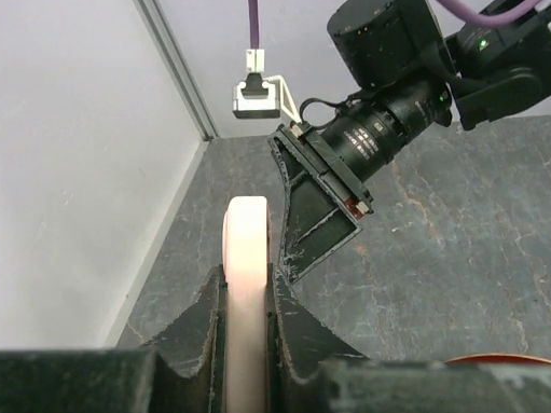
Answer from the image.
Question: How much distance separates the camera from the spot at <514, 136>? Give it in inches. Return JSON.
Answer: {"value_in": 26.3}

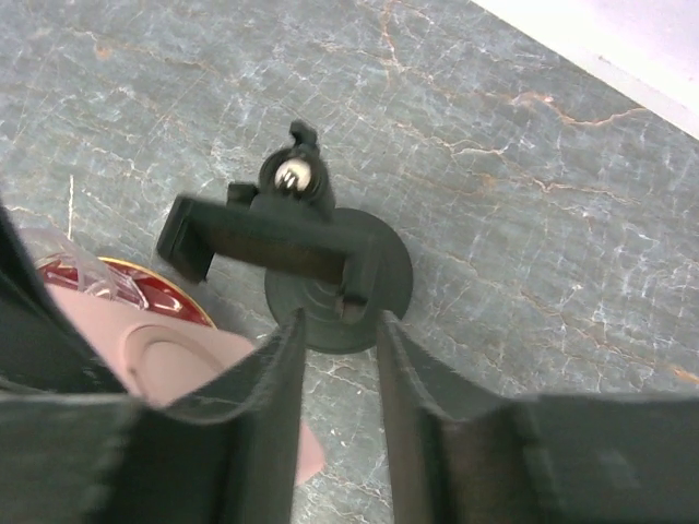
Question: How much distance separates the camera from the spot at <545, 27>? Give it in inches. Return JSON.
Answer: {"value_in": 15.0}

